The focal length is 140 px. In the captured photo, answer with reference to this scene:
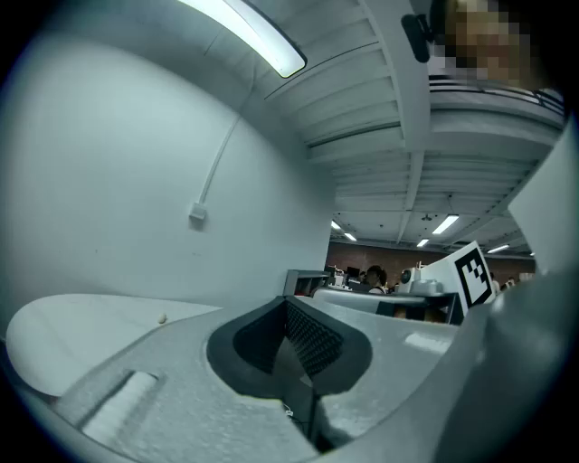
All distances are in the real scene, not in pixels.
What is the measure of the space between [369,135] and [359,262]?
5310 millimetres

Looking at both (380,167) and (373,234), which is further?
(373,234)

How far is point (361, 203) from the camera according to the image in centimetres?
300.2

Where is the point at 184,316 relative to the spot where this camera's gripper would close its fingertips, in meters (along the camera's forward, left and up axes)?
(0.437, 0.562, -0.404)

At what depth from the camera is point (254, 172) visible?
1.065 m

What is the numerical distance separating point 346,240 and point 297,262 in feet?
13.367

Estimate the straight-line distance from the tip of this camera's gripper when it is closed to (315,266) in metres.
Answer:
1.947

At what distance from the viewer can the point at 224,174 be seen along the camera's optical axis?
874 mm

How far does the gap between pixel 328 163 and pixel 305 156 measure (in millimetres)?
537

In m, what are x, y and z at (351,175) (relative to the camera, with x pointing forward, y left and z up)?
(2.115, -1.066, 0.922)

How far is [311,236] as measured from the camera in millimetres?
1818

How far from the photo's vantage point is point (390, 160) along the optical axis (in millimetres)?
1514

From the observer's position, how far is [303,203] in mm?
1625

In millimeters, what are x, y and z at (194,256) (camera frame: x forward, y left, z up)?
(758, 600, -168)

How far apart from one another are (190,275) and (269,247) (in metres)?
0.688

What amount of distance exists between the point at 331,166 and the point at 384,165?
79.9cm

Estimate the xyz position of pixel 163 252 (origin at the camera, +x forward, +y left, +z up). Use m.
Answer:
(0.615, 0.718, -0.131)

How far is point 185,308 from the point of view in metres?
0.617

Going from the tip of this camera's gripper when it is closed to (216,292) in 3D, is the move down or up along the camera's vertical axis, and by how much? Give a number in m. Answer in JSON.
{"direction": "down", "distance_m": 0.401}

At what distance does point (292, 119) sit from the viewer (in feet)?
4.270

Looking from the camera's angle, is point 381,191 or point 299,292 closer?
point 299,292

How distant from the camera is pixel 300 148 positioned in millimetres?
1529

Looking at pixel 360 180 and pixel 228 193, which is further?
pixel 360 180

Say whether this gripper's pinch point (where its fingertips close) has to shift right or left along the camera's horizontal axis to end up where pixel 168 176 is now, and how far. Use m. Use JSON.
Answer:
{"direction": "left", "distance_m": 0.697}

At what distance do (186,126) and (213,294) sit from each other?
1155 mm

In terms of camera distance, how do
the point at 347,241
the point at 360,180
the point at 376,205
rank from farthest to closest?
the point at 347,241 → the point at 376,205 → the point at 360,180

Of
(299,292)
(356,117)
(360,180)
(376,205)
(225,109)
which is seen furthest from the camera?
(376,205)
